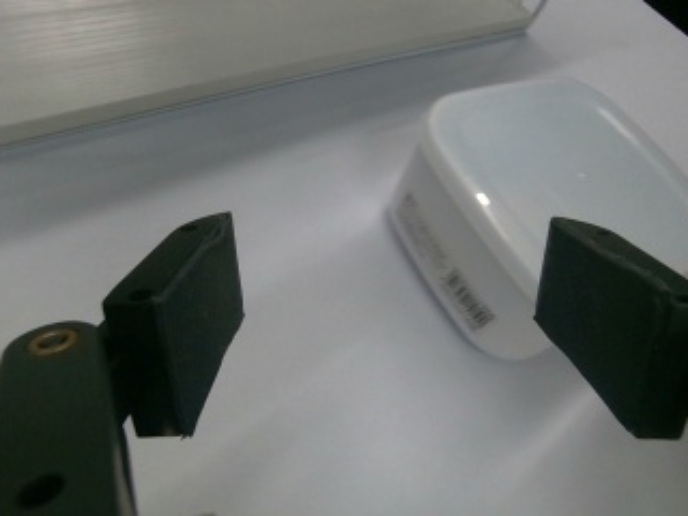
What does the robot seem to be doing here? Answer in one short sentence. It seems to be reaching towards a white lidded container with its gripper open, perhaps to pick it up.
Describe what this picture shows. A white plastic container with a translucent lid and a barcode label sits on a white surface between two dark gripper fingers, with a pale, flat-topped object behind it.
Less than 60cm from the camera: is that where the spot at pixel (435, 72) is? yes
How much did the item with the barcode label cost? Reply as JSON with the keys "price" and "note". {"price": null, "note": "The price can't be told from the photo."}
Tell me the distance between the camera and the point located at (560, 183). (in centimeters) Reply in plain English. Approximately 19.3cm.
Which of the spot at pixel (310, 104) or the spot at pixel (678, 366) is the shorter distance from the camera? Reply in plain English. Should be the spot at pixel (678, 366).
